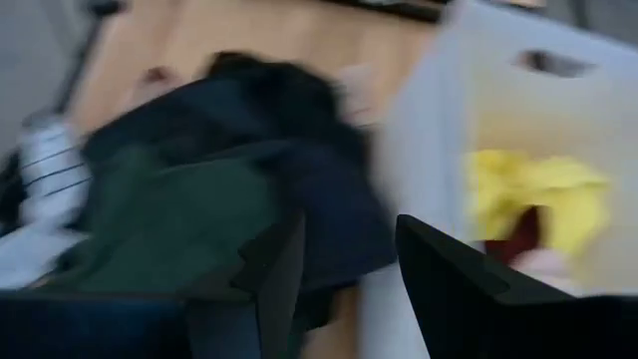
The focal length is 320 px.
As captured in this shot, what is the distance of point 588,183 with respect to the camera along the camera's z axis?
14.29 inches

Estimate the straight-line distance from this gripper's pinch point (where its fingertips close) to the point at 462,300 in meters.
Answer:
0.047

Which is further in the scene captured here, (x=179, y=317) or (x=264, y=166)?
(x=264, y=166)

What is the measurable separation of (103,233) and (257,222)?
0.407 ft

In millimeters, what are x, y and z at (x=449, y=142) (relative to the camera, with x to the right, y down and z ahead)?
(99, -29, 243)

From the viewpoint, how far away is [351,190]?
0.277 meters

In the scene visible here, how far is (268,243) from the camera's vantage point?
0.261 feet

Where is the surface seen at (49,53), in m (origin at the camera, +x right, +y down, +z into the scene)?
(-0.385, -0.182, 0.457)

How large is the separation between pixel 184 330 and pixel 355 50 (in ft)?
1.867

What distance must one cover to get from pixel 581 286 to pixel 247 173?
0.417 metres

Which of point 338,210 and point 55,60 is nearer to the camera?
point 338,210

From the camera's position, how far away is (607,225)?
1.220 feet

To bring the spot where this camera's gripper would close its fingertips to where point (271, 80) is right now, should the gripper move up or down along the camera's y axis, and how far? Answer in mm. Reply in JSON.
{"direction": "up", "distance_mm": 117}

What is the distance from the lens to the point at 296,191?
0.866 feet

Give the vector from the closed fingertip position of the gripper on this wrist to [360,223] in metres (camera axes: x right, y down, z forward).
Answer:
(0.025, 0.018, 0.160)

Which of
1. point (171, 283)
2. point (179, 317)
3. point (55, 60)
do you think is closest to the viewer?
point (179, 317)

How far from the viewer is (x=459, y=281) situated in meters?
0.067

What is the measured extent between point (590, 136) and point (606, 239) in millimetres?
127

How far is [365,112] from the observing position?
1.314 feet

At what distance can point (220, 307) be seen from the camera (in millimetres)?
43

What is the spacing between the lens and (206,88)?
0.307 m

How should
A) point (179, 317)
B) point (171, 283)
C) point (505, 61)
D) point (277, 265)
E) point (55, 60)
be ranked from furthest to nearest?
1. point (55, 60)
2. point (505, 61)
3. point (171, 283)
4. point (277, 265)
5. point (179, 317)

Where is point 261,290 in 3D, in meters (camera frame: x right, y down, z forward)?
(-0.011, 0.021, 0.061)

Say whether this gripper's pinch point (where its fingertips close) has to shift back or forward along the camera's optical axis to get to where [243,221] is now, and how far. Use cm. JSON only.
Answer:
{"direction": "forward", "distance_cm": 13.9}

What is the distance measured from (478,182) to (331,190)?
8.91 inches

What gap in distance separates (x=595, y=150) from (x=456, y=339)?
46.2cm
